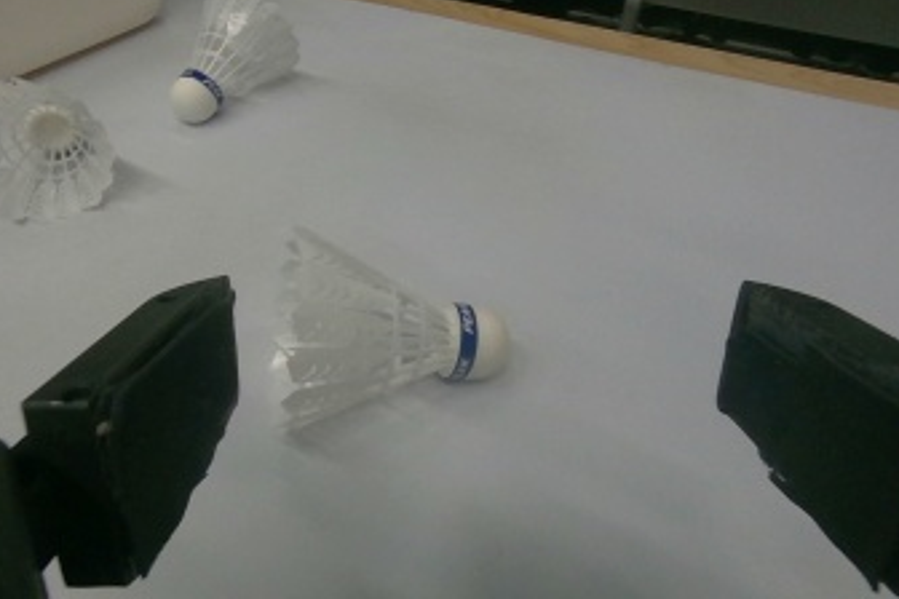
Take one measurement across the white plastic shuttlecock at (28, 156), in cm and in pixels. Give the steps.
True span ≈ 6.1 cm
Edges: (28, 81), (28, 217)
Span in pixels = 217 - 81 = 136 px
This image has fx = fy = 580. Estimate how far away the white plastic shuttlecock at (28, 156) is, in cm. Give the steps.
Distance from the camera = focal length · true span / span in pixels = 580 · 6.1 / 136 = 26.0 cm
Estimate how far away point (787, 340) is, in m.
0.08
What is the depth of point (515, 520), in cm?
17.1
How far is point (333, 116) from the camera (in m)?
0.34
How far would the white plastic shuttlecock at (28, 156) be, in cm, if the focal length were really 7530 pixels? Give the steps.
Distance from the camera = focal length · true span / span in pixels = 7530 · 6.1 / 136 = 337.7 cm
